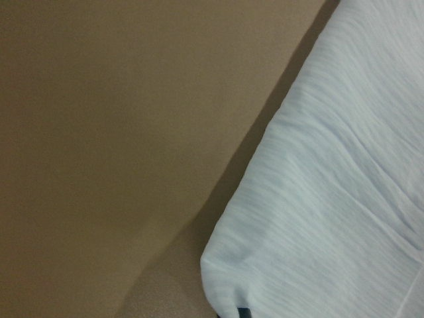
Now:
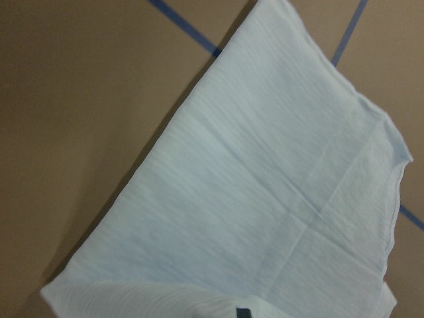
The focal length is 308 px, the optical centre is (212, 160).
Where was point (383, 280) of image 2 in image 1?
out of view
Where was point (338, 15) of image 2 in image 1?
out of view
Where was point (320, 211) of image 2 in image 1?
out of view
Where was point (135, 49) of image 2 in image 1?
out of view
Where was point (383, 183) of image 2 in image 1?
out of view
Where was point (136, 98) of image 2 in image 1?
out of view
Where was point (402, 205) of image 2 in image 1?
out of view
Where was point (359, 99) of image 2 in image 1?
out of view
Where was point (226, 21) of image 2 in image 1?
out of view
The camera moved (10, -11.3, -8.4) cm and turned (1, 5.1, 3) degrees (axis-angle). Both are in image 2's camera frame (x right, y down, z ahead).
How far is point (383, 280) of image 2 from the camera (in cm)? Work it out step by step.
Same point in image 1: out of view, so can't triangulate
Estimated depth ≈ 40.3 cm
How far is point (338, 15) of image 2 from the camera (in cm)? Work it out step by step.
Same point in image 1: out of view, so can't triangulate
Estimated depth ≈ 37.6 cm
